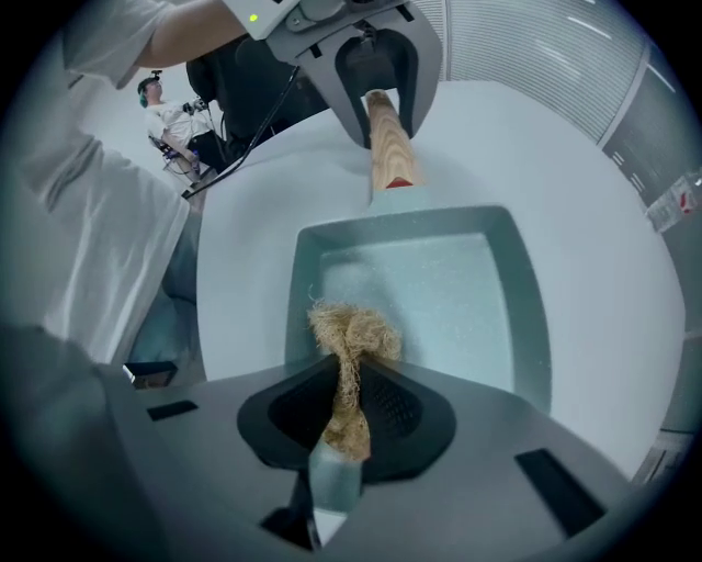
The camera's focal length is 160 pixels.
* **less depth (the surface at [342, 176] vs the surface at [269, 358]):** the surface at [269, 358]
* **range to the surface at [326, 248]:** 13.7 cm
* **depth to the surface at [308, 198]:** 18.0 cm
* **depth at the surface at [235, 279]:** 17.1 cm
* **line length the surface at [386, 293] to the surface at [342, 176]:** 14.8 cm
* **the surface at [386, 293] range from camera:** 12.2 cm
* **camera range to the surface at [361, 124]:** 11.0 cm
